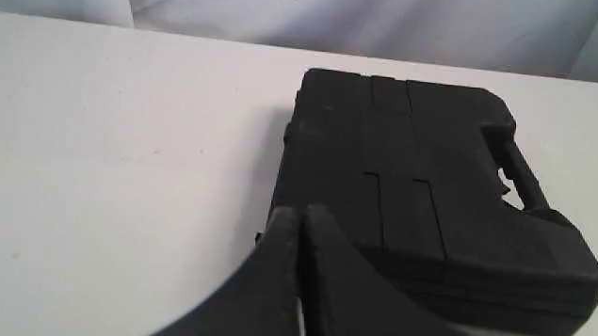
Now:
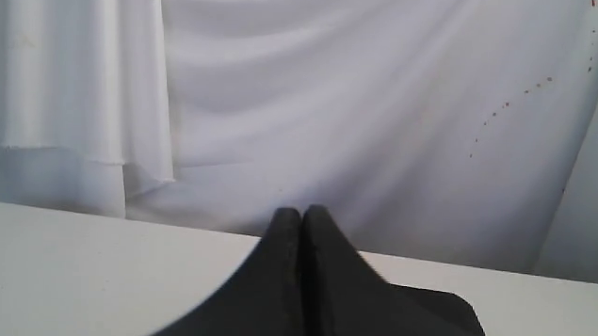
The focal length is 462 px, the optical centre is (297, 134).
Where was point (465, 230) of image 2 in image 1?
[497, 36]
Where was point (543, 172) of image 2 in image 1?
out of view
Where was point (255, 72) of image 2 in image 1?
out of view
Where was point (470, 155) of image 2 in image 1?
out of view
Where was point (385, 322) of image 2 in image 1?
on the gripper
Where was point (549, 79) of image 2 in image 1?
out of view
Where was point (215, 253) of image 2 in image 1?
[230, 58]
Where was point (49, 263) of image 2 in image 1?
[58, 65]
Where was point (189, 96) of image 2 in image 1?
out of view
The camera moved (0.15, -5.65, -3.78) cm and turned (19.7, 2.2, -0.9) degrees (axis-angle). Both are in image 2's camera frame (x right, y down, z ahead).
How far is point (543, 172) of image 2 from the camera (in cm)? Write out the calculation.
Match in image 1: out of view, so can't triangulate
Depth by eye: about 83.4 cm
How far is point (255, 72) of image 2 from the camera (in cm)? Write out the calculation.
Match in image 1: out of view, so can't triangulate
Depth by eye: about 80.7 cm
